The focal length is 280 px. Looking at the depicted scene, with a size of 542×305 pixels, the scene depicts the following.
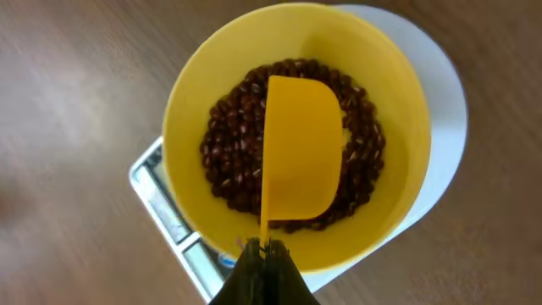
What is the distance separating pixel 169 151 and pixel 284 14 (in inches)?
3.50

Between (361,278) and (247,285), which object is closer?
(247,285)

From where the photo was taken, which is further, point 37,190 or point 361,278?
point 37,190

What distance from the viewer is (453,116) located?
0.15 meters

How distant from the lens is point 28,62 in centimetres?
27.3

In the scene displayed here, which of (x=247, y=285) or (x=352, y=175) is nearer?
(x=247, y=285)

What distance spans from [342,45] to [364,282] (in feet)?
0.51

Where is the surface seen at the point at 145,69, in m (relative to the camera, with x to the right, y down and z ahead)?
(-0.108, -0.072, 0.240)

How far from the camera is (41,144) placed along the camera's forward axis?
0.26 meters

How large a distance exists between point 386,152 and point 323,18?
7.3 centimetres

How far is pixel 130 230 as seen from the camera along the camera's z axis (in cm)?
23.4

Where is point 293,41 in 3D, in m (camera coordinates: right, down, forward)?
(0.013, -0.059, 0.146)

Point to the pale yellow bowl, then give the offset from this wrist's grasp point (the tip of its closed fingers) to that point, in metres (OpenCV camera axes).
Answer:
(182,110), offset (-0.046, -0.057, 0.053)

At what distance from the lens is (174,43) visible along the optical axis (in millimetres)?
235

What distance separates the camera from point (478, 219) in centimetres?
17.4

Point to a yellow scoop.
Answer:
[301, 148]

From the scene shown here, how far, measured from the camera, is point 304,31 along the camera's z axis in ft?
0.46

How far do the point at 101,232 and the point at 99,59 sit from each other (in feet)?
0.52

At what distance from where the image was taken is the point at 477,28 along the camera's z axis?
0.18 m
